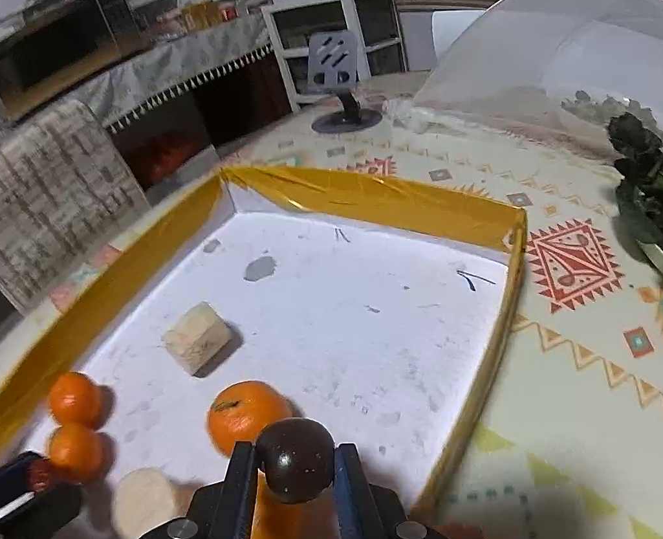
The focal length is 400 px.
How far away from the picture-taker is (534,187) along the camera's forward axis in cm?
29.5

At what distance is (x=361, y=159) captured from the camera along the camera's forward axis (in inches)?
14.50

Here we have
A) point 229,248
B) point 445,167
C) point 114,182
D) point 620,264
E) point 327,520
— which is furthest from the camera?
point 114,182

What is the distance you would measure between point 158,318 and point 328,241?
126 mm

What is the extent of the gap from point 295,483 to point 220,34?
148.8 centimetres

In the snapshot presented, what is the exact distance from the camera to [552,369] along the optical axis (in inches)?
6.87

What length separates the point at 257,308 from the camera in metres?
0.235

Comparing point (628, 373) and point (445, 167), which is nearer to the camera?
point (628, 373)

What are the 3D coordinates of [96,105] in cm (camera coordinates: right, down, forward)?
(-66.9, -53.1, 96.8)

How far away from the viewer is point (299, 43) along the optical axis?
134.7 centimetres

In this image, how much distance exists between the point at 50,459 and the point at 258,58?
154.0cm

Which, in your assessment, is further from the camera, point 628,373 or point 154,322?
point 154,322

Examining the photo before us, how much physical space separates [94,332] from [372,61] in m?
1.323

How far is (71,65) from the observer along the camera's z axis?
2.979 ft

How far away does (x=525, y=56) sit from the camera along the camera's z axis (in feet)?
1.165

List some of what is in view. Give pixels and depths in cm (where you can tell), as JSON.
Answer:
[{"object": "clear mesh dome", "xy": [620, 47]}, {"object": "dark round fruit", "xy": [295, 459], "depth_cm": 10.6}]

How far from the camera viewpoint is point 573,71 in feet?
1.146

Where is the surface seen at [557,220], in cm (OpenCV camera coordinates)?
(16.7, -4.4, 26.2)
